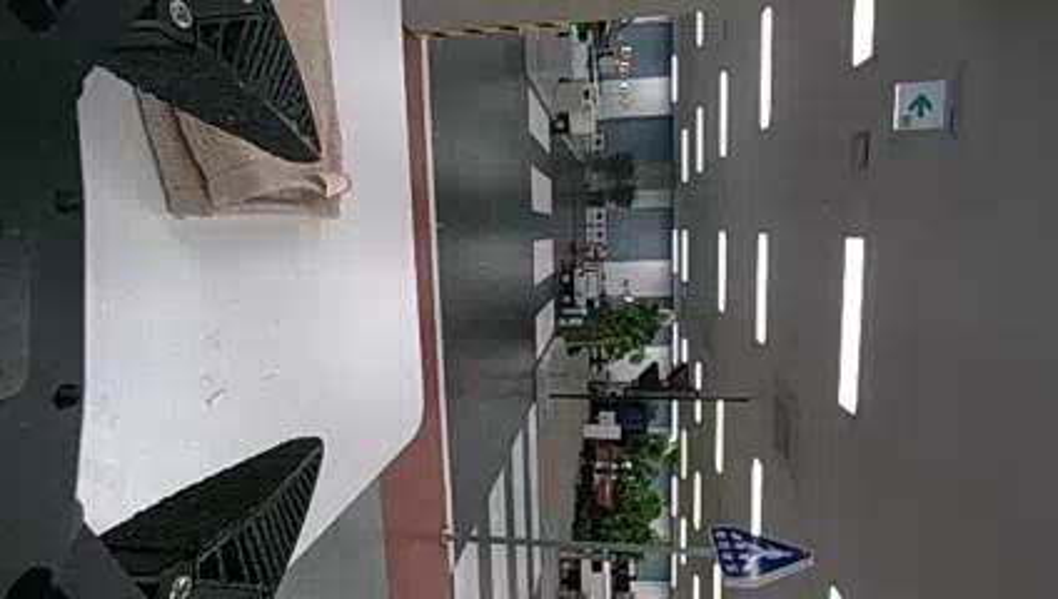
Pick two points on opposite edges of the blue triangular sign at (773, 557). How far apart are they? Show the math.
Actual span ≈ 49.1 cm
Opposite edges: (717, 557), (812, 557)
Span in the image = 812 - 717 = 95 px
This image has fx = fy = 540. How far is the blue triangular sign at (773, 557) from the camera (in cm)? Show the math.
Distance = focal length × actual span / span in the image = 540 × 49.1 / 95 = 279.1 cm
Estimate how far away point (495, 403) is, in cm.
467.9
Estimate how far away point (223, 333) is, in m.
0.317
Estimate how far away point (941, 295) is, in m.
2.800
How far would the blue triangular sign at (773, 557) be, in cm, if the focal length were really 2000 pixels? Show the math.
Distance = focal length × actual span / span in the image = 2000 × 49.1 / 95 = 1033.7 cm
